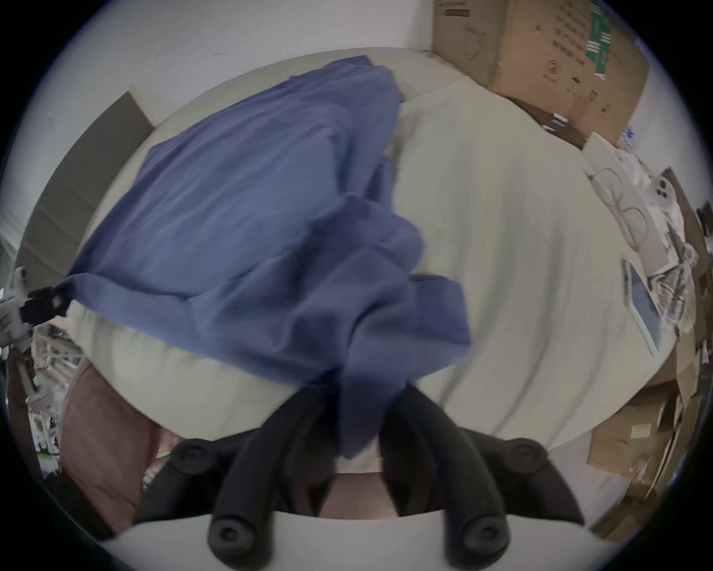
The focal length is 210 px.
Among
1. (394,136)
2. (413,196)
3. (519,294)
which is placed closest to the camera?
(519,294)

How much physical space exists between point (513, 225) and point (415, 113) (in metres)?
0.192

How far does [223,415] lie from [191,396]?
3.9 cm

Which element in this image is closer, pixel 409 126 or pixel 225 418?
pixel 225 418

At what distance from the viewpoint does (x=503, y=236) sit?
0.455 feet

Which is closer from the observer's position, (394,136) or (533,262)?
(533,262)

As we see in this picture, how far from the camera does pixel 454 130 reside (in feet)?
0.623

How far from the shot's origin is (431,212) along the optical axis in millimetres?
149

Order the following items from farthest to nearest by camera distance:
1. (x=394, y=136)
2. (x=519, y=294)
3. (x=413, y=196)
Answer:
(x=394, y=136), (x=413, y=196), (x=519, y=294)

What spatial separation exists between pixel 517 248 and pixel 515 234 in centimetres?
1.4

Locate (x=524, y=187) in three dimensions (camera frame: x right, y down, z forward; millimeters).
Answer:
(172, -100, 155)

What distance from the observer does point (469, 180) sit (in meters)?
0.159

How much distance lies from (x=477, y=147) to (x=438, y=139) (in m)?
0.046

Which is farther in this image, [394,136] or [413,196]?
[394,136]

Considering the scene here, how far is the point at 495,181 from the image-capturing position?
0.158 metres

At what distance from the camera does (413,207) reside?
152 millimetres

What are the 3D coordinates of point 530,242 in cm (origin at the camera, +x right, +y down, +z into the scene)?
(14.7, -3.7, 13.5)

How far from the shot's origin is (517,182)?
0.158 metres

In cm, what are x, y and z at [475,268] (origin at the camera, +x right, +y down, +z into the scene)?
(8.3, -1.2, 13.2)

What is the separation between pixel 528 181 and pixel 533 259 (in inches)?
4.14

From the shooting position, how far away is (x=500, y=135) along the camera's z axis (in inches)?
7.44

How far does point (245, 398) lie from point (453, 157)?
286 mm

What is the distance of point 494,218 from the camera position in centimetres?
14.5
